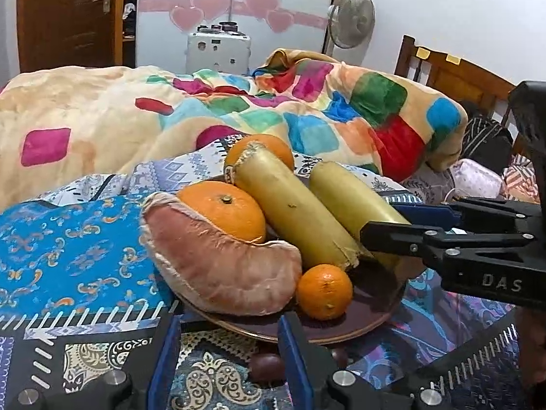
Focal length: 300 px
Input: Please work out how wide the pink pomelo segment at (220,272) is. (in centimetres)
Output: 4.2 centimetres
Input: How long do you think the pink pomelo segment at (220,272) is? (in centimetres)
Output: 9.0 centimetres
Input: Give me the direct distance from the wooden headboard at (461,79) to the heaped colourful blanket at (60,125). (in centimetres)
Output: 160.8 centimetres
